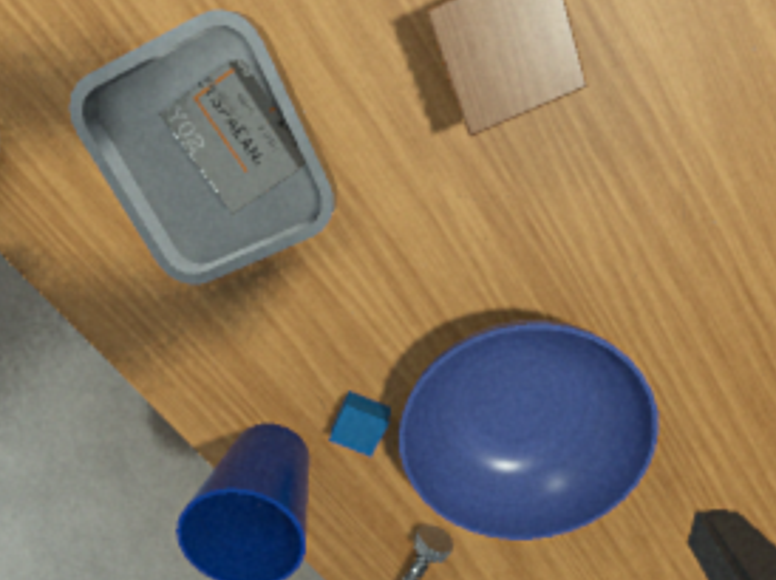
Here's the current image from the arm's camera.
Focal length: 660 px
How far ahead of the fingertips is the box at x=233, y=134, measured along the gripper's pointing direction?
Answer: around 286 millimetres
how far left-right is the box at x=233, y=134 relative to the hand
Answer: 76 millimetres to the left
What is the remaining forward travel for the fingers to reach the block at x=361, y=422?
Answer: around 299 millimetres
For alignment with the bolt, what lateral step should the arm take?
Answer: 33 millimetres to the right
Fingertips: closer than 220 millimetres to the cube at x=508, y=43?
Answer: no
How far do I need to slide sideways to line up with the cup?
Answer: 92 millimetres to the left
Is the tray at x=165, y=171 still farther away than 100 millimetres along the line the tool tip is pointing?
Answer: yes
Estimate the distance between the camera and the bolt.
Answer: around 476 millimetres
